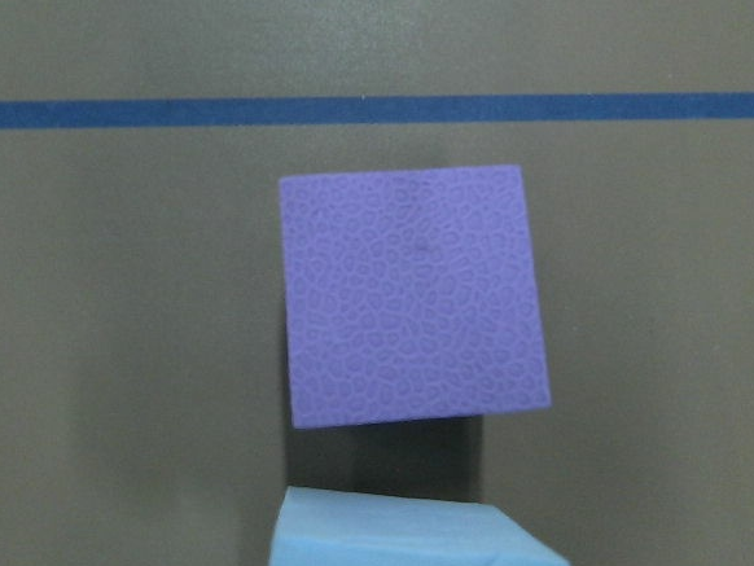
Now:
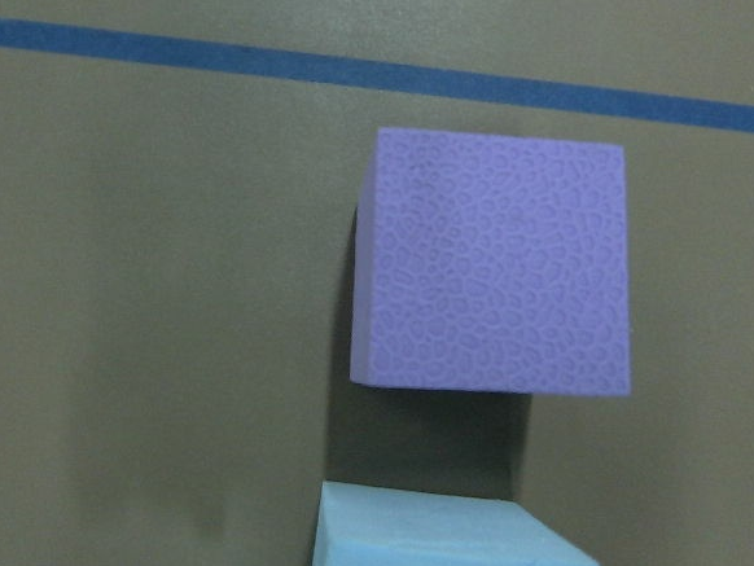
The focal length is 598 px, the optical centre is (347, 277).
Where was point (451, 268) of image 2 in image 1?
[363, 305]
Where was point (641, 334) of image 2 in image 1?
[586, 332]
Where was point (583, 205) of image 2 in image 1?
[486, 227]
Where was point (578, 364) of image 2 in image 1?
[496, 382]
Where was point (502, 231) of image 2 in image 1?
[409, 262]
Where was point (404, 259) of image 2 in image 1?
[317, 301]
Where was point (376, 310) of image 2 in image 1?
[295, 354]
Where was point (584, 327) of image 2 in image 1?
[499, 345]
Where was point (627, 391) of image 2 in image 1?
[549, 403]
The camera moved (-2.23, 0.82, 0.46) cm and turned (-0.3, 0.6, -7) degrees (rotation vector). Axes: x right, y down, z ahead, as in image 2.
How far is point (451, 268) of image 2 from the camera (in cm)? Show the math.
In image 1: (363, 305)
Lens distortion: small
Corrected for the turn = (363, 305) rotated by (0.3, -0.6, 7) degrees = (353, 303)
Parallax in x = 353 − 451 = -98 px
Pixels from centre = 353 − 347 = 6 px
Depth = (focal length × move right − pixels from centre × move ahead) / parallax = (598 × (-2.23) − 6 × 0.46) / (-98) = (-1333.54 − 2.76) / (-98) = -1336.3 / (-98) = 13.6 cm
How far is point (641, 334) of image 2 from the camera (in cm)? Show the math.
In image 1: (586, 332)
Lens distortion: small
Corrected for the turn = (586, 332) rotated by (0.3, -0.6, 7) degrees = (570, 357)
Parallax in x = 570 − 641 = -71 px
Pixels from centre = 570 − 347 = 223 px
Depth = (focal length × move right − pixels from centre × move ahead) / parallax = (598 × (-2.23) − 223 × 0.46) / (-71) = (-1333.54 − 102.58) / (-71) = -1436.12 / (-71) = 20.2 cm
